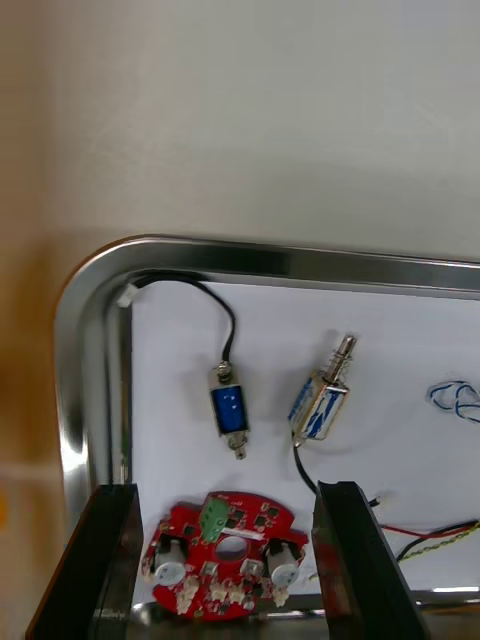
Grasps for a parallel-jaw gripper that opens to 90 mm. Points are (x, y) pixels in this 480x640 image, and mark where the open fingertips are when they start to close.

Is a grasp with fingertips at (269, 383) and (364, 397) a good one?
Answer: Yes

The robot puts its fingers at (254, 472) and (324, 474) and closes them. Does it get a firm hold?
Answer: No

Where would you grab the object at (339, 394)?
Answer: [[263, 423], [344, 426]]

